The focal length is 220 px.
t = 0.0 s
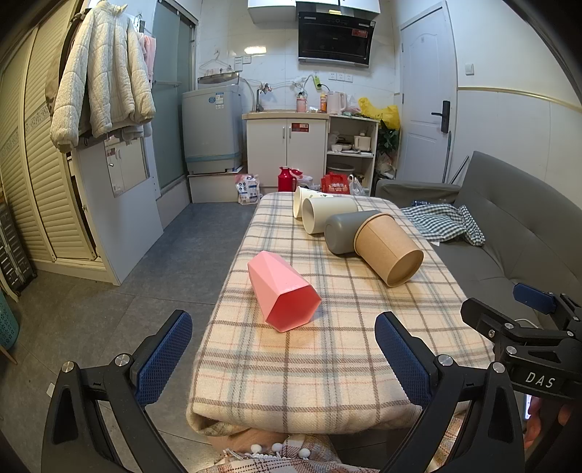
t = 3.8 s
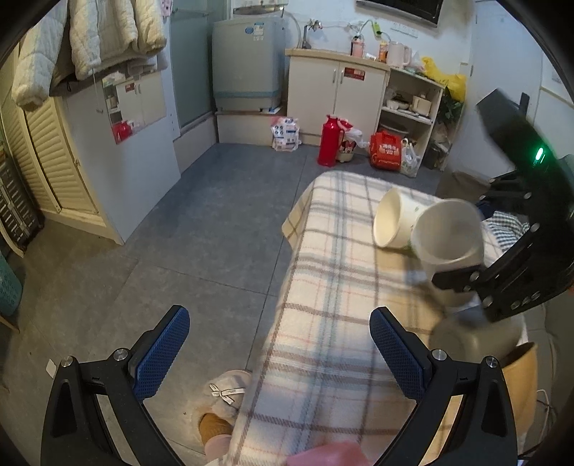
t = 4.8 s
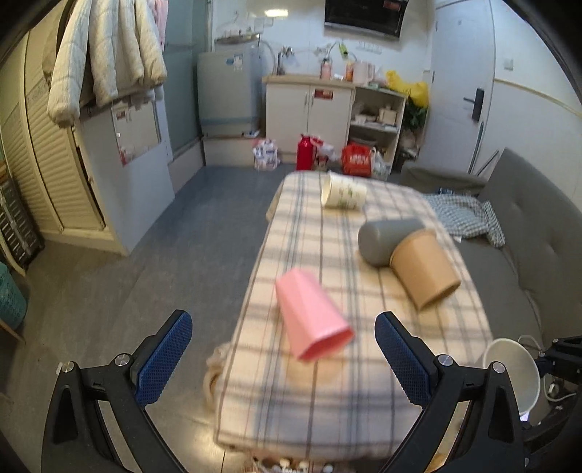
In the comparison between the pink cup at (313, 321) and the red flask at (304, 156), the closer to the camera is the pink cup.
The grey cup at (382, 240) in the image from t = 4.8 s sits 29.6cm from the camera.
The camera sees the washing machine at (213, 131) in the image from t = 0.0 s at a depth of 165.4cm.
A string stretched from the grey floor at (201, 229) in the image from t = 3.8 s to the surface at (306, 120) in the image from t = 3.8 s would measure 116.9cm.
